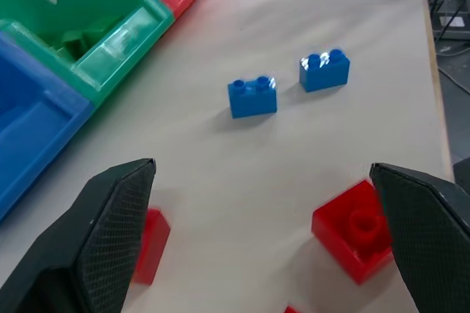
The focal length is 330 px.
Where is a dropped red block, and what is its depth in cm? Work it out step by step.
Location: (349, 225)
Edge pixels: (335, 198), (381, 266)
Apparent size = √((381 − 335)² + (266 − 198)²) = 82 px
Actual size ≈ 3.4 cm
Distance = focal length × actual size ÷ apparent size = 330 × 3.4 ÷ 82 = 13.7 cm
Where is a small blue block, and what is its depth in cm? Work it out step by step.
Location: (324, 71)
Edge pixels: (321, 54), (328, 86)
Apparent size = √((328 − 321)² + (86 − 54)²) = 33 px
Actual size ≈ 2.3 cm
Distance = focal length × actual size ÷ apparent size = 330 × 2.3 ÷ 33 = 23.0 cm
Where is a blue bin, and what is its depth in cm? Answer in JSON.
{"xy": [30, 113], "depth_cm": 18.8}
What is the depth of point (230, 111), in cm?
23.1
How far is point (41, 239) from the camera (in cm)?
6.2
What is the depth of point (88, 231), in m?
0.06
